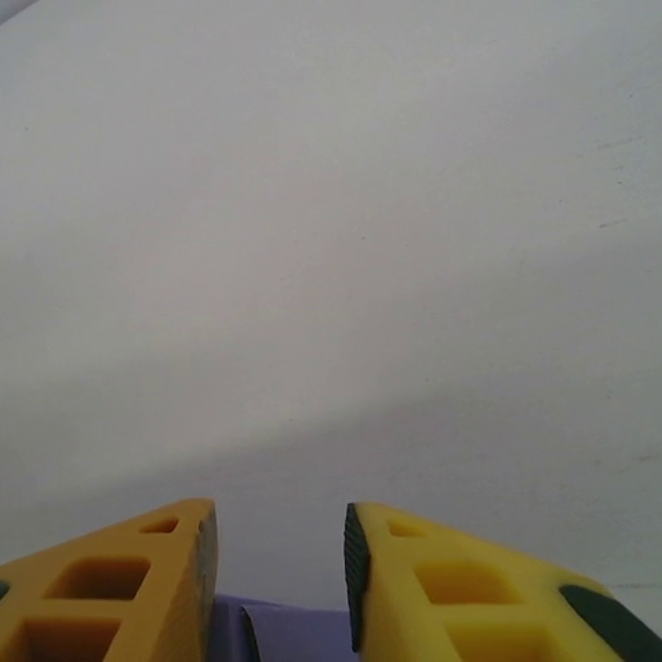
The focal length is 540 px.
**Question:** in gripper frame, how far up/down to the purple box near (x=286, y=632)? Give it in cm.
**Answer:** down: 9.7

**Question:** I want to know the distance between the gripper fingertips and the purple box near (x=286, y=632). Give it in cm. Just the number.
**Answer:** 10.8

